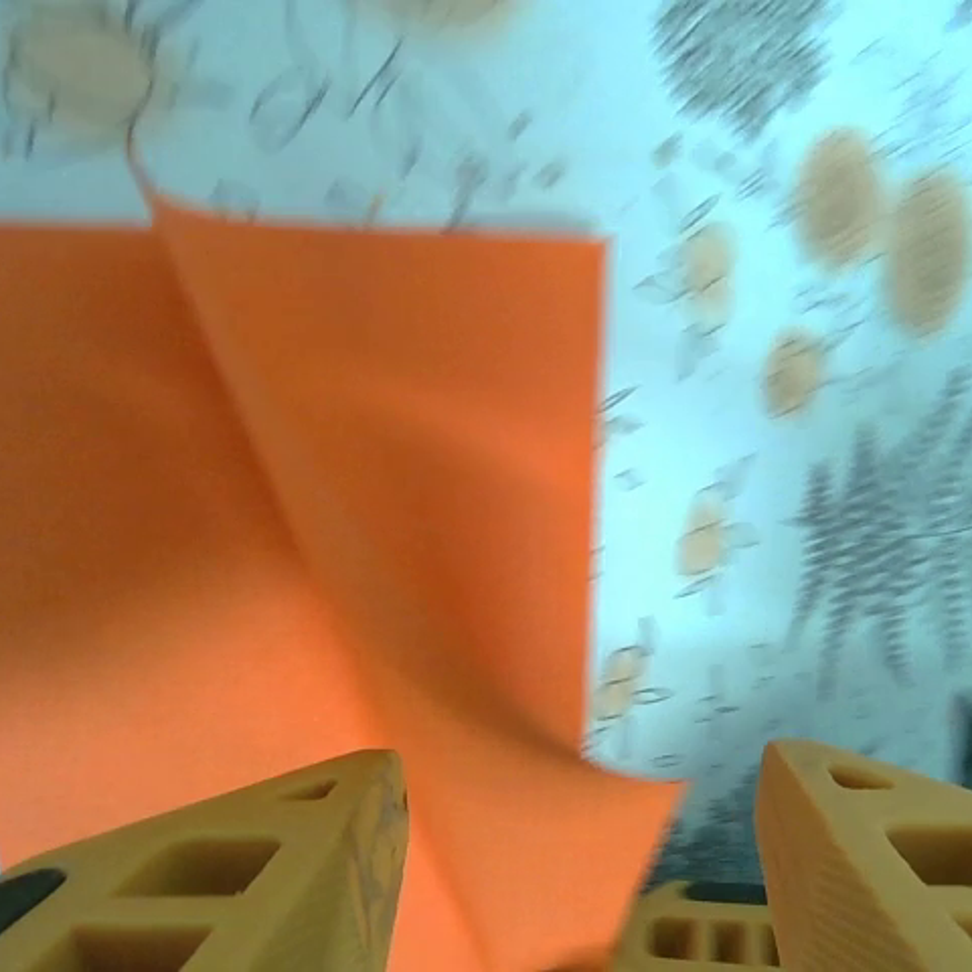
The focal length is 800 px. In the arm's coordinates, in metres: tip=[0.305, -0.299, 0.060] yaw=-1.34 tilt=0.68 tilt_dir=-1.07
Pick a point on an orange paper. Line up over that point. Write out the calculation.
Orange paper: at (260, 476)
Going straight down, the gripper lands at: (394, 636)
Gap right in the picture ≈ -0.017 m
Gap up in the picture ≈ 0.031 m
Picture right, in the arm's axes = (cos(yaw), sin(yaw)) = (cos(-1.34), sin(-1.34)) = (0.229, -0.973)
Picture up, in the arm's axes = (-sin(yaw), cos(yaw)) = (0.973, 0.229)
Move = gap right × picture right + gap up × picture up = -0.017 × (0.229, -0.973) + 0.031 × (0.973, 0.229) = (0.026, 0.024) m
Target = tip + move = (0.305, -0.299) + (0.026, 0.024) = (0.331, -0.275) m
Length of the move = √(0.026² + 0.024²) = 0.035 m
Already lined up (within 0.02 m)? 0.035 ≥ 0.02, so no
